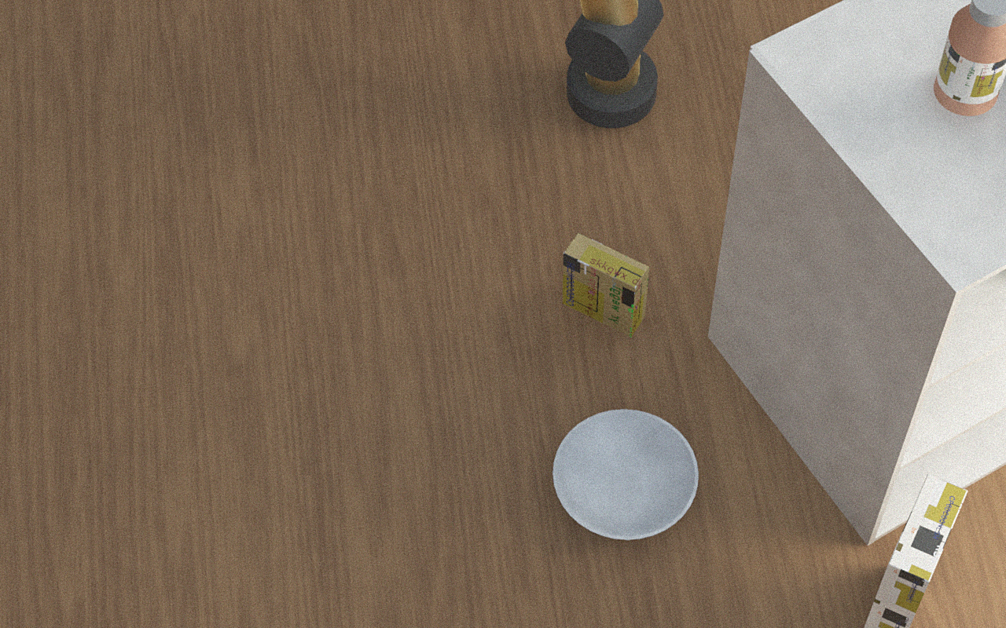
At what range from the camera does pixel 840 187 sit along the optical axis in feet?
4.785

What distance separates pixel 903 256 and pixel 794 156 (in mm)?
137

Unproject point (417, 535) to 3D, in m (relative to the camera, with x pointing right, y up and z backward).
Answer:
(-0.079, -0.205, -1.760)

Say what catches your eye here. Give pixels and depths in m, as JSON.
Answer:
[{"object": "bowl", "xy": [625, 474], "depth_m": 1.784}]

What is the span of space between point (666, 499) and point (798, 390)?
0.528ft

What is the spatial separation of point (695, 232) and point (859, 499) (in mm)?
353

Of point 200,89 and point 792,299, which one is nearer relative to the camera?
point 792,299

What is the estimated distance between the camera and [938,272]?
4.535 ft

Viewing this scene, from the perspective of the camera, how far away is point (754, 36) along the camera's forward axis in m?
2.060

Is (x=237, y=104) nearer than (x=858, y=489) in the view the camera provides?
No

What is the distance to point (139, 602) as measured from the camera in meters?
1.730

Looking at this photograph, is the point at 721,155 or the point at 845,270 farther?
the point at 721,155

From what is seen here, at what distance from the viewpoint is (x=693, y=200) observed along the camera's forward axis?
195.0cm

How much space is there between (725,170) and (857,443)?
413 millimetres

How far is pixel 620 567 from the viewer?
5.707 ft

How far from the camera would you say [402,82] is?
2.036 metres

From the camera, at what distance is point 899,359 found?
150.6 cm

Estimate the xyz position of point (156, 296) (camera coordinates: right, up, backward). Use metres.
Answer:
(-0.346, 0.018, -1.901)
